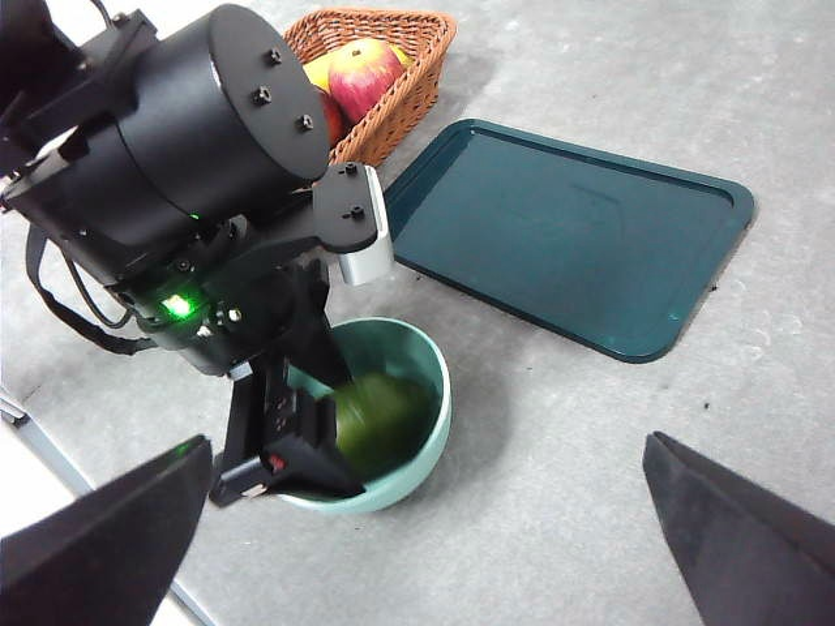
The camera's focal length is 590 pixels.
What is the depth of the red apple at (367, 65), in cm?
52.6
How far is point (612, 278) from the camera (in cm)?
40.0
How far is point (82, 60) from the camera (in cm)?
19.6
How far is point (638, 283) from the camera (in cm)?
39.2
